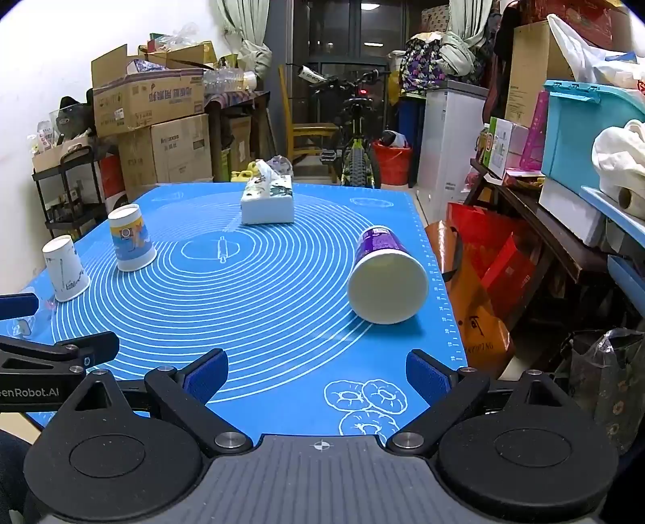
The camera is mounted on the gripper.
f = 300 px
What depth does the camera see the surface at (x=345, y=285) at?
0.37 m.
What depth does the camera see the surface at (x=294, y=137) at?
2.18 m.
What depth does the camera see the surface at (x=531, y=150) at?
0.69 m.
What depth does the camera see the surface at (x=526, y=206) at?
0.67 m.
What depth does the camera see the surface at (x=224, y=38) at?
1.56 m.
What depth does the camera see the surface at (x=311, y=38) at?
2.40 m.
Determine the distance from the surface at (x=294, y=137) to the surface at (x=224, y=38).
1.01 m.
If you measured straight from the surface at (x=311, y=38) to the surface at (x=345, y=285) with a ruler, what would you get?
3.29 m.
